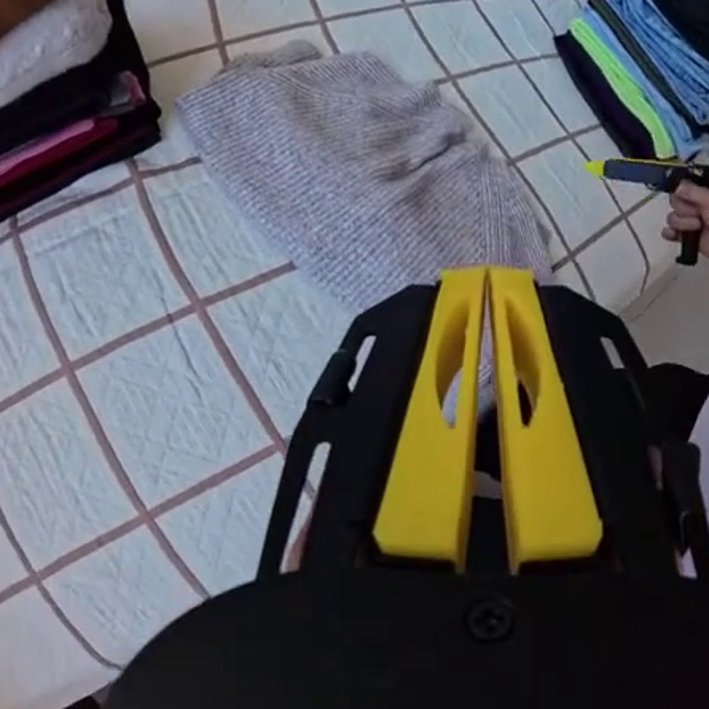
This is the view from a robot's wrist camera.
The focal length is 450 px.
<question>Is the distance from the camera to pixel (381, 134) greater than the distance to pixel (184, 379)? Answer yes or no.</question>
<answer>yes</answer>
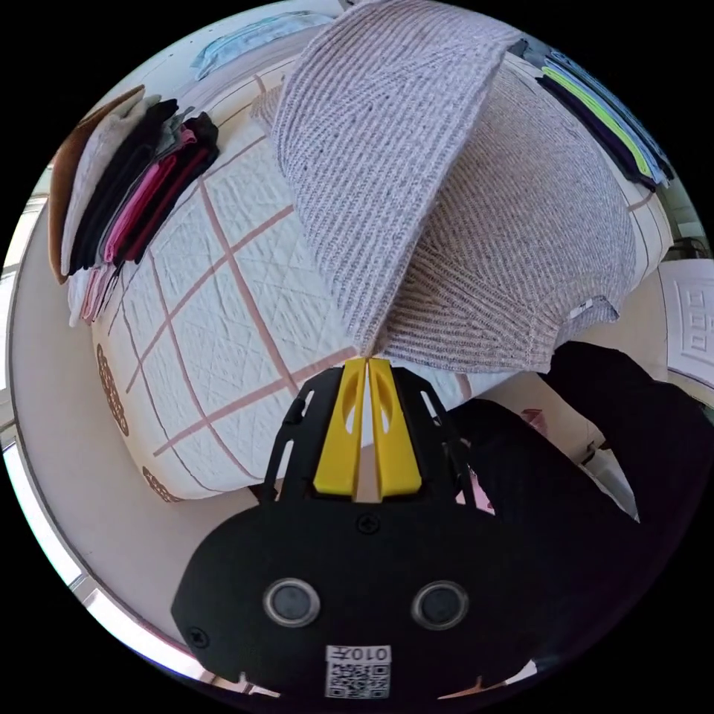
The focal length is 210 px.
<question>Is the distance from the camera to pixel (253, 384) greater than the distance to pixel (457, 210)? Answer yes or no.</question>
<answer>yes</answer>
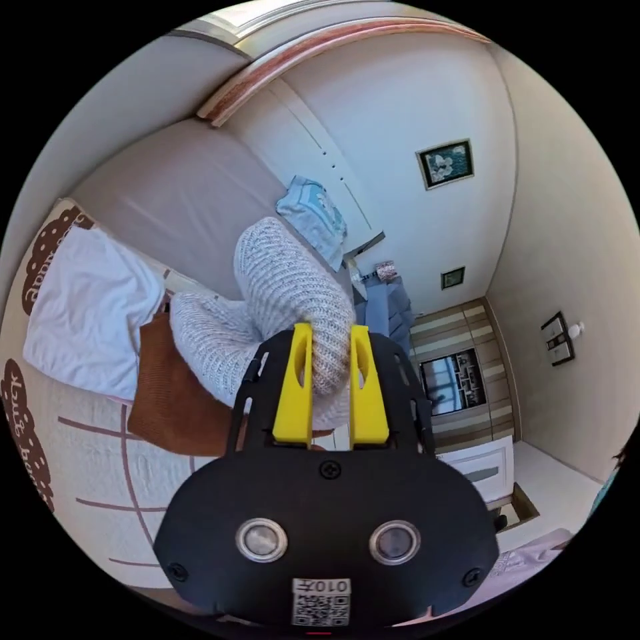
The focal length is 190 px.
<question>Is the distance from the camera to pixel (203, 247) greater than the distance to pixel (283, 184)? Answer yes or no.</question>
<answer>no</answer>
